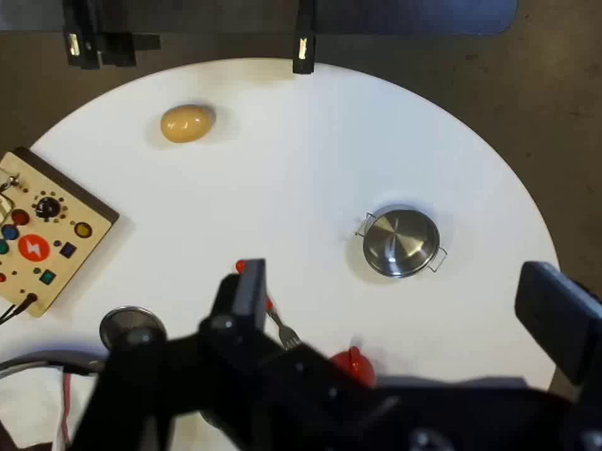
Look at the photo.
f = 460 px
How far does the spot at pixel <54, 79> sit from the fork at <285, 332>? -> 1.11 m
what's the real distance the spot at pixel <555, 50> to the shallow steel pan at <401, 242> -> 0.98 m
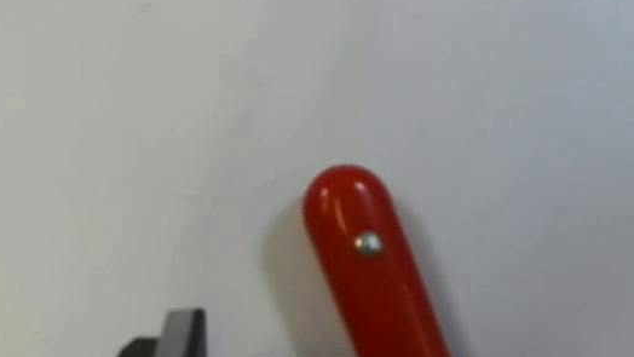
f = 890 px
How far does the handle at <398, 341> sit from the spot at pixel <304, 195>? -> 0.03 m
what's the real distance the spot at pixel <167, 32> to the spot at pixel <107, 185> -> 0.03 m
